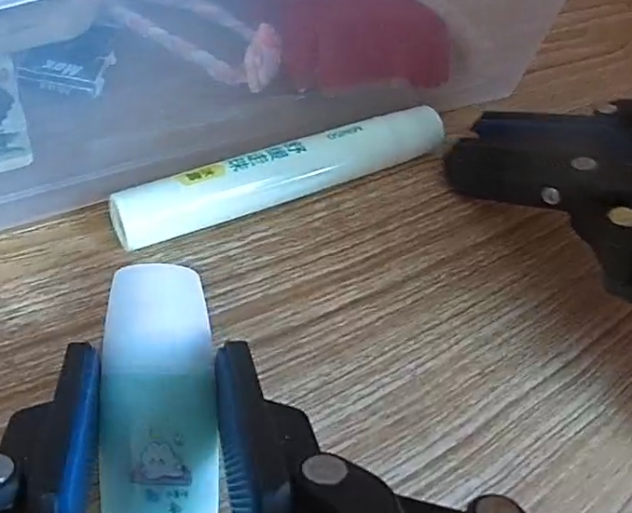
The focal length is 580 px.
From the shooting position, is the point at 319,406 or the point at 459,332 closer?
the point at 319,406

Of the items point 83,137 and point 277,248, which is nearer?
point 83,137

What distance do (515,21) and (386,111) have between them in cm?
5.7

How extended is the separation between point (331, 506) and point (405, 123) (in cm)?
12.7

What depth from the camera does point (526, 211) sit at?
190mm

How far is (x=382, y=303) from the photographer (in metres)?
0.156

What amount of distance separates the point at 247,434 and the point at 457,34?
0.440ft

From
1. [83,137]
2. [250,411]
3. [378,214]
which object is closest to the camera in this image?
[250,411]

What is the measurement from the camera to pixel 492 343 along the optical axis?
15.9cm

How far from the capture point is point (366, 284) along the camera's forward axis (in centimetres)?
15.9

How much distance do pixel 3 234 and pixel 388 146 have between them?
114 mm

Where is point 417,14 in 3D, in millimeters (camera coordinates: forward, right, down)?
(146, 31, -64)

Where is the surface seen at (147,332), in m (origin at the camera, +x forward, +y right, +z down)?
(0.118, -0.035, 0.017)

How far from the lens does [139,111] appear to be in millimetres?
126

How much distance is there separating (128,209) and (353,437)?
0.079 metres

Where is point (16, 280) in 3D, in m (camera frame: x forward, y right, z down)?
(0.132, -0.076, 0.007)

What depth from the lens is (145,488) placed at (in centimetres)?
10.4

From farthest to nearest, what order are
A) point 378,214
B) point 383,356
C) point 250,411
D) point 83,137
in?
point 378,214
point 383,356
point 83,137
point 250,411

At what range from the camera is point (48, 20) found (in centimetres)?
8.9

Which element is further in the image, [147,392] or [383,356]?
[383,356]

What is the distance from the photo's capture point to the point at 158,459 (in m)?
0.107

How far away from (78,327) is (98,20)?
2.91 inches

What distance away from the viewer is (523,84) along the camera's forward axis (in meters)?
0.234
